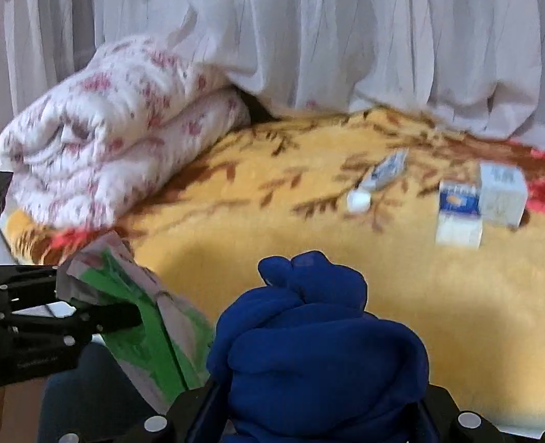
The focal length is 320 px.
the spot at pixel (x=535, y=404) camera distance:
131 mm
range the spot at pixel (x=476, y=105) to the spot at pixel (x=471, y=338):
602 mm
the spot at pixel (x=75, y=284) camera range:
190 mm
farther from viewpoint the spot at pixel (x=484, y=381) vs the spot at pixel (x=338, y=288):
The spot at pixel (x=484, y=381)
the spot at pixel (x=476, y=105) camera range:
569 mm
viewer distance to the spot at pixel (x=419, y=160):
500 mm
